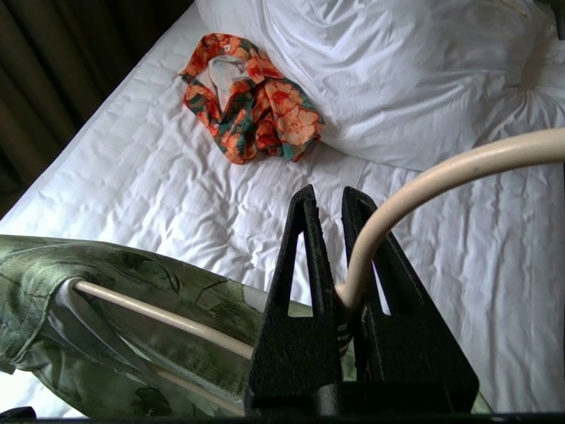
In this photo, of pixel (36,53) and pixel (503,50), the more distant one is pixel (36,53).
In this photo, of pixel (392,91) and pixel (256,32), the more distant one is pixel (256,32).
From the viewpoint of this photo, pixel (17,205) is 85.3 cm away.
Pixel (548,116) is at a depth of 84.8 cm.
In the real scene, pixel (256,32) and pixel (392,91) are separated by 39.6 cm, point to point.
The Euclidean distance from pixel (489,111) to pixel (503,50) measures 13.7 cm.
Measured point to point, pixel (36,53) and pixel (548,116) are 167.3 cm apart.
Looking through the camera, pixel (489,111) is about 81.1 cm away.
